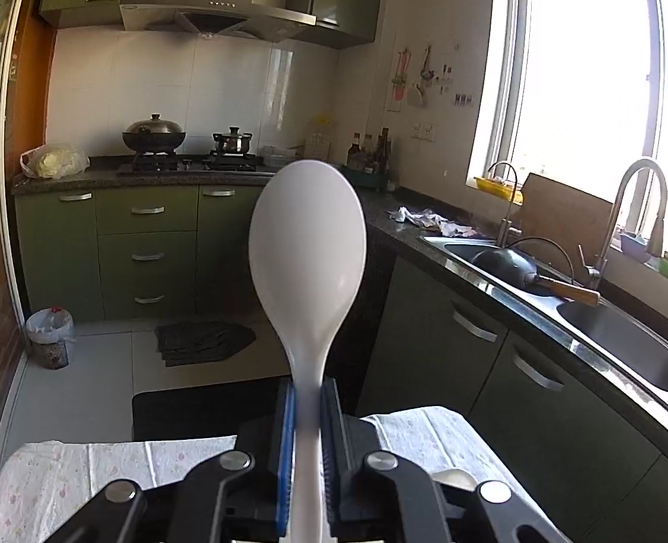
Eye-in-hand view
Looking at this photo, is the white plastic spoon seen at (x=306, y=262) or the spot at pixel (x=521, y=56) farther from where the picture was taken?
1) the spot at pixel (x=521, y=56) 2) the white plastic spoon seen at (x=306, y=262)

1) the spot at pixel (x=521, y=56)

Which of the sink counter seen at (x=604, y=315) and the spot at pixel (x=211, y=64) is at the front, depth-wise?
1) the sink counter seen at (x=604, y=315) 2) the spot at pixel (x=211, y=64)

1) the sink counter seen at (x=604, y=315)

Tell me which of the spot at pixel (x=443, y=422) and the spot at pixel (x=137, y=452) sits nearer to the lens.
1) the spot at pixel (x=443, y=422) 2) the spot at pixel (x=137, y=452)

2) the spot at pixel (x=137, y=452)

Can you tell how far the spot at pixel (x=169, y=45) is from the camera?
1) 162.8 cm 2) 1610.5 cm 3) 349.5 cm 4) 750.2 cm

1) 162.8 cm

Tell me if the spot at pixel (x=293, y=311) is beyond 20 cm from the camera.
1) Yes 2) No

2) No

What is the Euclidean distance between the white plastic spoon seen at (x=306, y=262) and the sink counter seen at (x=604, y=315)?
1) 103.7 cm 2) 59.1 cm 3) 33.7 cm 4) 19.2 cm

1) 103.7 cm

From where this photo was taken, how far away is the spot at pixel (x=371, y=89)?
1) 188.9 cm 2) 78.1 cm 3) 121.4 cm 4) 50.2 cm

1) 188.9 cm

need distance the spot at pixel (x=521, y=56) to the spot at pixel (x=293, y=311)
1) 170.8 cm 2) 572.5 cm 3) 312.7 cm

1) 170.8 cm

